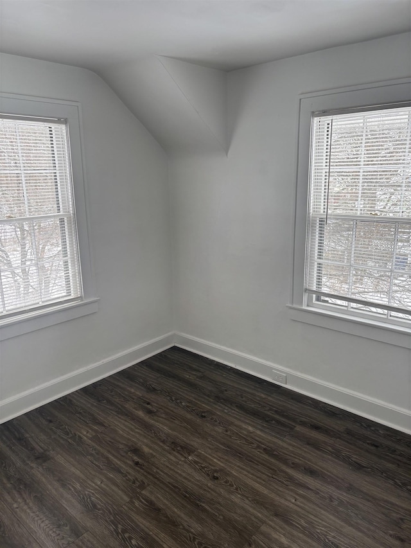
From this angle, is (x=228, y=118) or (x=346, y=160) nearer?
(x=346, y=160)

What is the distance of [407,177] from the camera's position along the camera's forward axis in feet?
7.96

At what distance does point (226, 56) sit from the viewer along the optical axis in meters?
2.68

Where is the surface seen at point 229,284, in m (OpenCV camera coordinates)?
(0.21, 0.10, 3.51)

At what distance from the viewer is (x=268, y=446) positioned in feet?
8.32

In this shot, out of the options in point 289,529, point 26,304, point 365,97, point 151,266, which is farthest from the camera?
point 151,266

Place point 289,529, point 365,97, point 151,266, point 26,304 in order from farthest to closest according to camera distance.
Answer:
point 151,266 > point 26,304 > point 365,97 > point 289,529

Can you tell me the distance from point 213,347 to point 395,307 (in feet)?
5.49

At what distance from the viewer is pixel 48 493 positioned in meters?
2.20

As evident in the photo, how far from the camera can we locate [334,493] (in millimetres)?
2162

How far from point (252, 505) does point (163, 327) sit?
2093 mm

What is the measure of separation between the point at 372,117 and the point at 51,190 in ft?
7.34

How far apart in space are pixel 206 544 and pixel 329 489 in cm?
74

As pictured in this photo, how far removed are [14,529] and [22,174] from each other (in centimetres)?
211

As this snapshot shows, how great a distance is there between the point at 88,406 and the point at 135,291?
107 centimetres

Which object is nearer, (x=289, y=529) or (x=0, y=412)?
(x=289, y=529)

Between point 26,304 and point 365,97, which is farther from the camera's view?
point 26,304

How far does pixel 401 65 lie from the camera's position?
2.32 m

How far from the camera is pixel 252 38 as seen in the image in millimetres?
2309

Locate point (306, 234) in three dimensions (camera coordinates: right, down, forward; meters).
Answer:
(0.73, -0.29, 2.92)

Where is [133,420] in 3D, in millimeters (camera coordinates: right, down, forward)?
(-505, 1033, 2842)

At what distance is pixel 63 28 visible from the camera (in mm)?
2117

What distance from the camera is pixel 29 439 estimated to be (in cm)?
264
